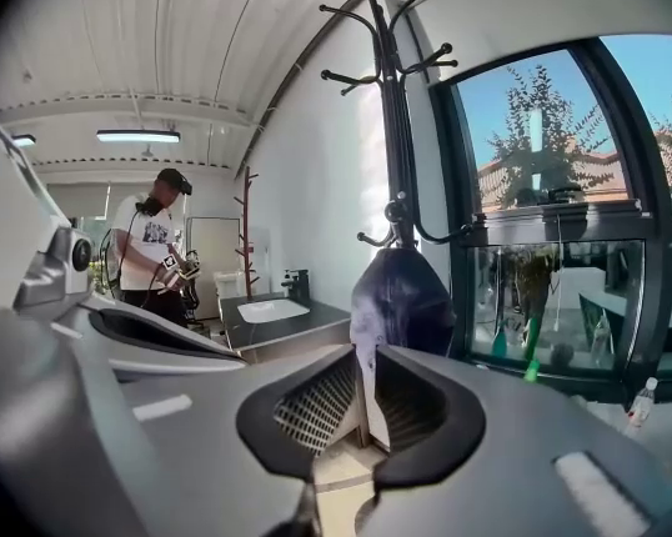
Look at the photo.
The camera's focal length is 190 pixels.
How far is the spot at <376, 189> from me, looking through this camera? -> 0.634 meters
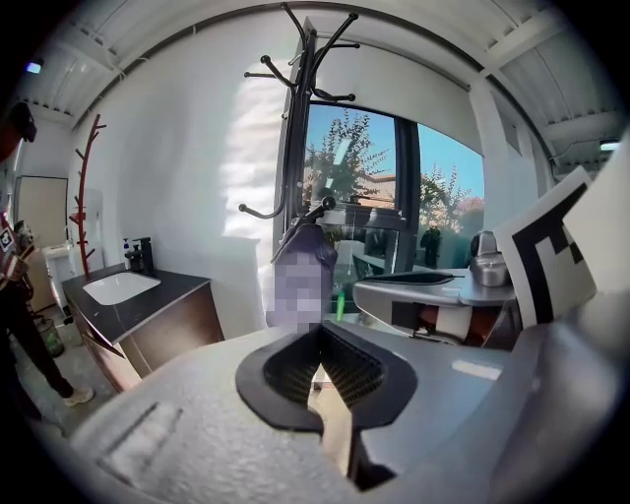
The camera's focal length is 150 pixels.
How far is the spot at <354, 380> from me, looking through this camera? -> 0.070 meters
